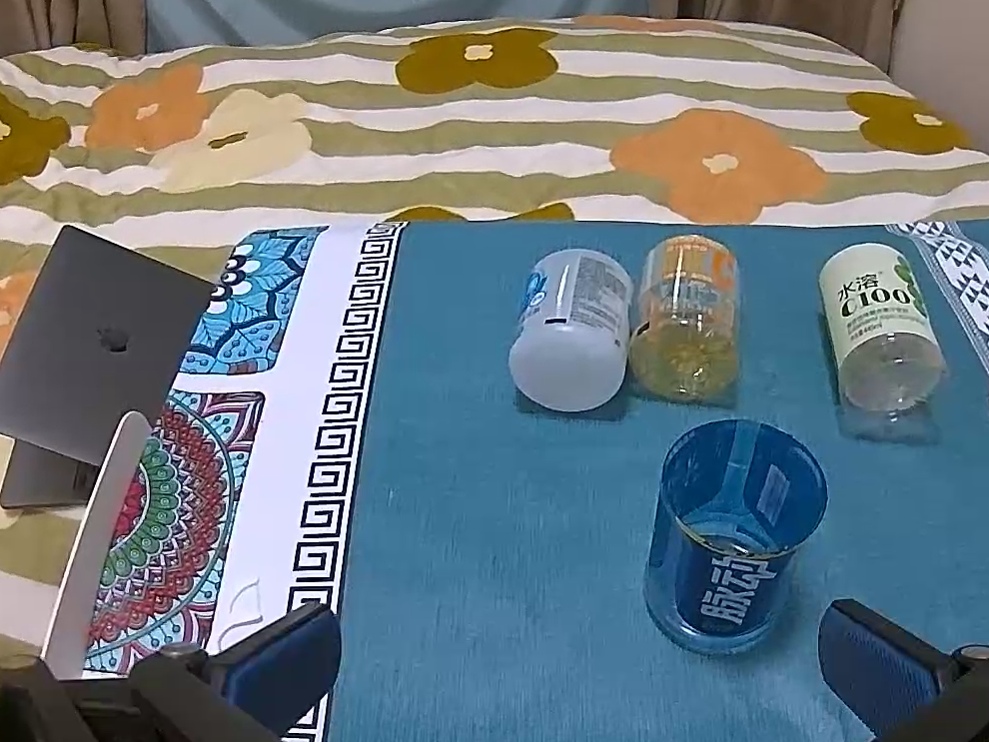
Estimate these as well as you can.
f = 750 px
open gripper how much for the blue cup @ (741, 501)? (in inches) 2
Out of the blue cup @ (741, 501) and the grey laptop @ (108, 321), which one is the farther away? grey laptop
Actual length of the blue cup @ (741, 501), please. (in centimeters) 10
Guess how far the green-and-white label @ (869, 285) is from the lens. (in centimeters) 40
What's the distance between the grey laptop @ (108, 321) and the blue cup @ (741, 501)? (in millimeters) 644
